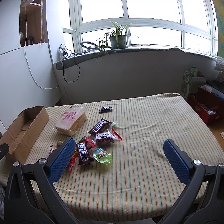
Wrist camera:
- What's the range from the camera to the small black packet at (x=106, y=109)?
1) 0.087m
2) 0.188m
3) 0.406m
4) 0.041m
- 3)
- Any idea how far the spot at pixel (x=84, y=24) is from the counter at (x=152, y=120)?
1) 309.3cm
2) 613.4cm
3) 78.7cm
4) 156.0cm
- 4)
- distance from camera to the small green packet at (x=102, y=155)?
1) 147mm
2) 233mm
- 2)
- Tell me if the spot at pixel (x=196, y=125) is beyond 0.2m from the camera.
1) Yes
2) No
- 1)
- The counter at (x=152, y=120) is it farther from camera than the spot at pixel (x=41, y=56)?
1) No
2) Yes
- 1)
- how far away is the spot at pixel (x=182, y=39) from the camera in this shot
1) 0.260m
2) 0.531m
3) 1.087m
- 3)
